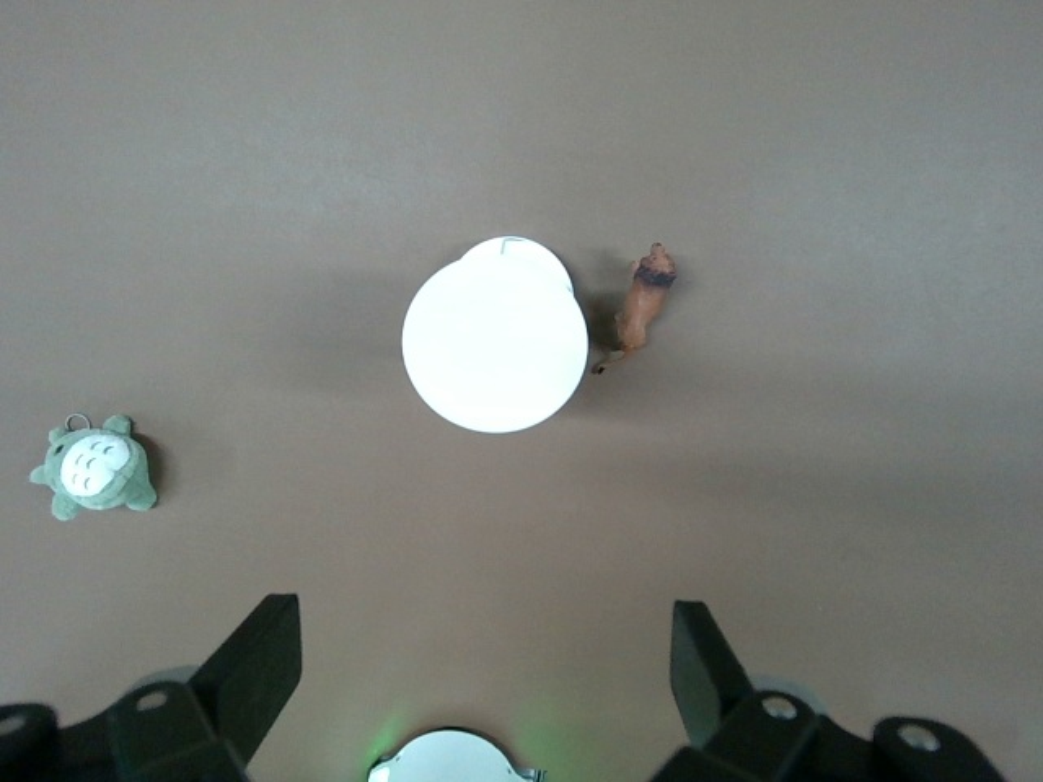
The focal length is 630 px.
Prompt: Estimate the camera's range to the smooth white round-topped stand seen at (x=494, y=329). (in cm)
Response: The depth is 39 cm.

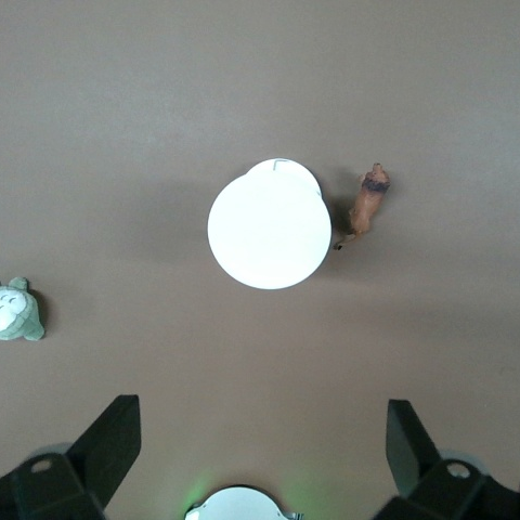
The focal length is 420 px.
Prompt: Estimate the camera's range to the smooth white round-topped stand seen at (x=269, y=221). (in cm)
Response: The depth is 39 cm.

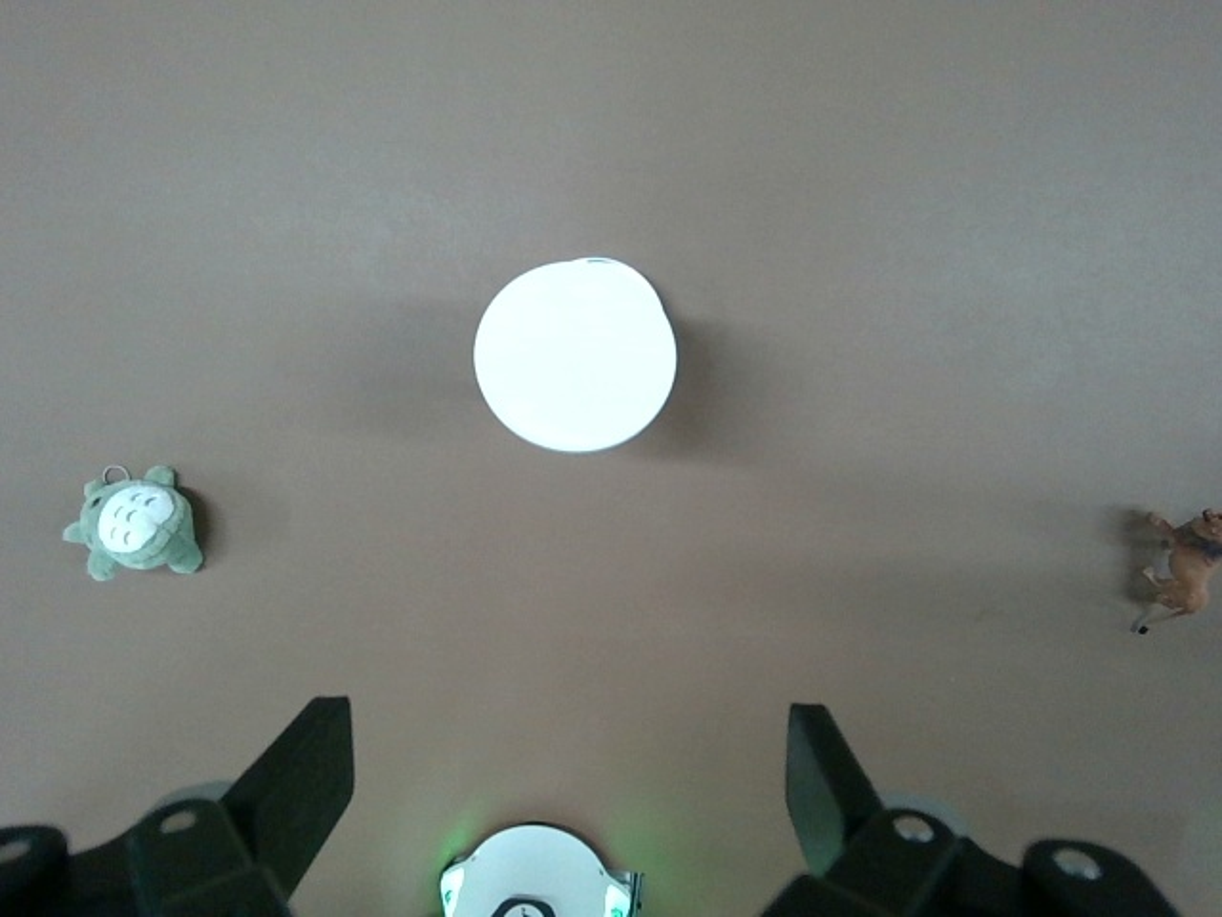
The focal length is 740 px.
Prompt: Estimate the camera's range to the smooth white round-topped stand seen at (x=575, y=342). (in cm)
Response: The depth is 42 cm.

